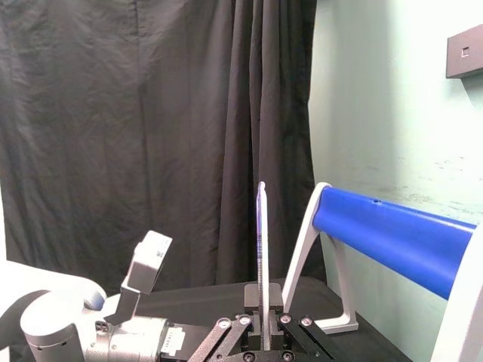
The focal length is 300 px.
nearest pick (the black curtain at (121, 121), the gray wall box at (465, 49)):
The gray wall box
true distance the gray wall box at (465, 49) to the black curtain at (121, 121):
114 centimetres
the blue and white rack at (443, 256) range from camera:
27 centimetres
